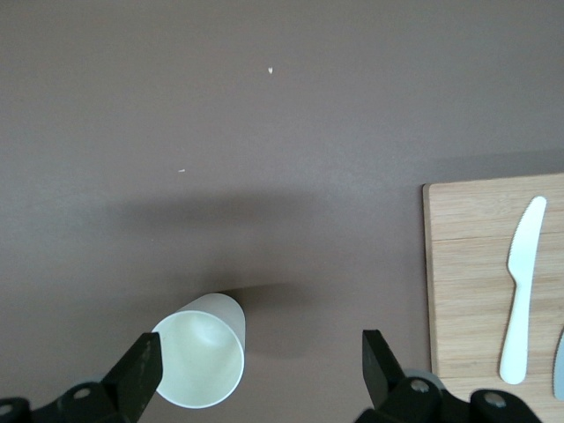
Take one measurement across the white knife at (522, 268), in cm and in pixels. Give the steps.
True span: about 16.6 cm
Opposite edges: (509, 382), (530, 201)
Apparent span = sqrt((530 - 509)^2 + (382 - 201)^2) = 182 px
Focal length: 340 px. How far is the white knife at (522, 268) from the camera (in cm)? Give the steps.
Distance from the camera = focal length * true span / apparent span = 340 * 16.6 / 182 = 31.0 cm
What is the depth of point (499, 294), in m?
0.308
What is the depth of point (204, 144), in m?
0.326
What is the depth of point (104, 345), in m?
0.338
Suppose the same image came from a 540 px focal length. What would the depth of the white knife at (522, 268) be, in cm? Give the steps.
Distance from the camera = focal length * true span / apparent span = 540 * 16.6 / 182 = 49.3 cm
